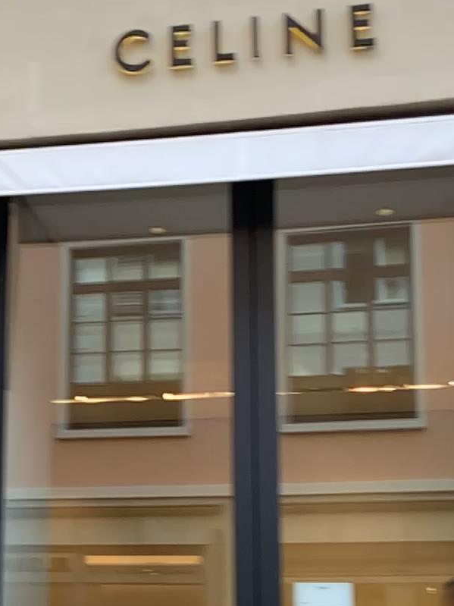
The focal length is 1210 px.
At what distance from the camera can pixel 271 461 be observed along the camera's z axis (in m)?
4.80

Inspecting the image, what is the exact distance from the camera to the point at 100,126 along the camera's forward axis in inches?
195

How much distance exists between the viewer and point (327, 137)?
15.7 feet

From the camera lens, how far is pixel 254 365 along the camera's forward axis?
4.83m

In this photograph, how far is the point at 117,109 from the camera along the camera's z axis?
16.5ft

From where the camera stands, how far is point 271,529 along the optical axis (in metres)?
4.69
